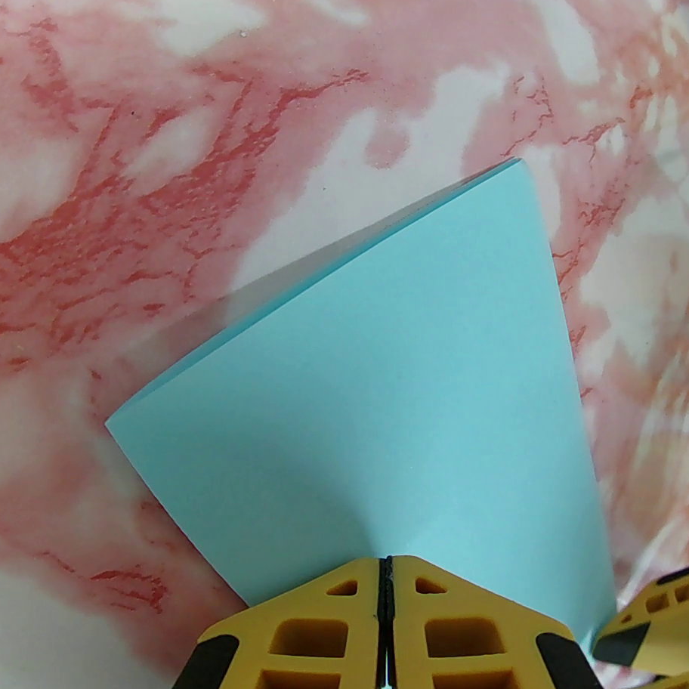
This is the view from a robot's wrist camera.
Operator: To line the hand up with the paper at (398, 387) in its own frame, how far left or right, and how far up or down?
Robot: right by 0.9 cm and up by 3.0 cm
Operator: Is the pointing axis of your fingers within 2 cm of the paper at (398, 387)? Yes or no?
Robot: no
